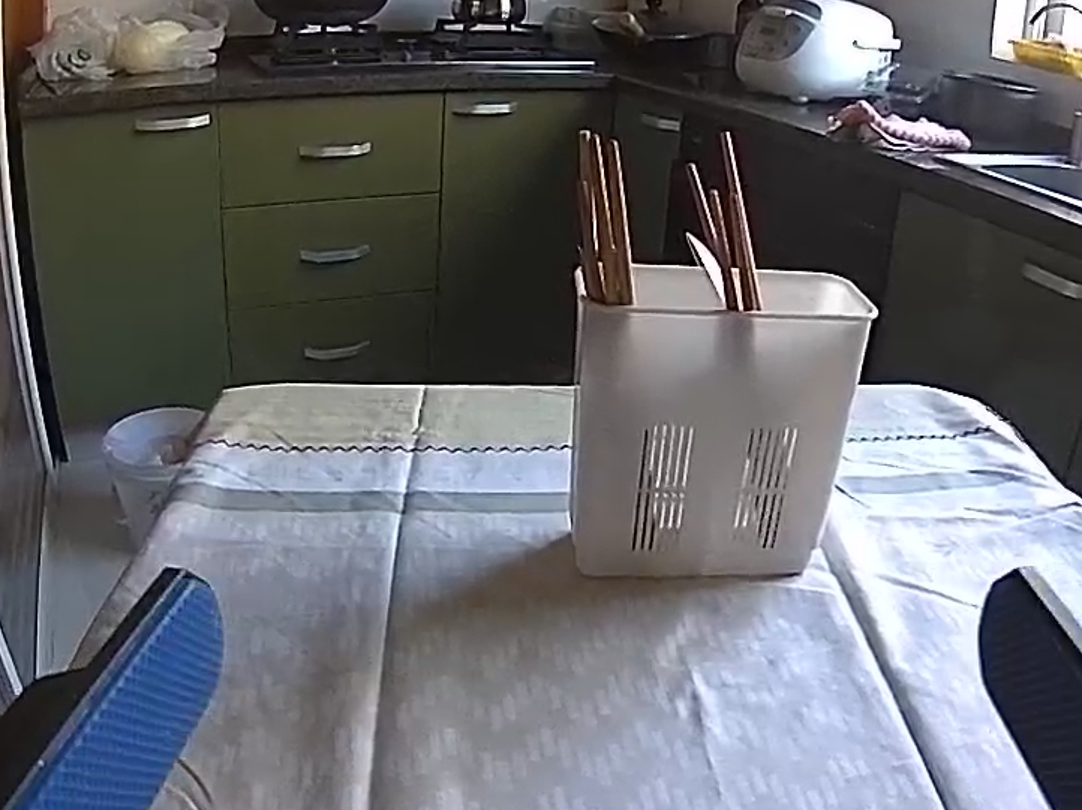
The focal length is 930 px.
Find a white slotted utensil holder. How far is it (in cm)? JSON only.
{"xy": [718, 422], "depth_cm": 44.2}
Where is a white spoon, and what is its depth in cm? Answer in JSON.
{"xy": [709, 265], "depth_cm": 46.6}
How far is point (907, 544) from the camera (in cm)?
52.0
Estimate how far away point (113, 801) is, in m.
0.080
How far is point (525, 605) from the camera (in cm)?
45.1
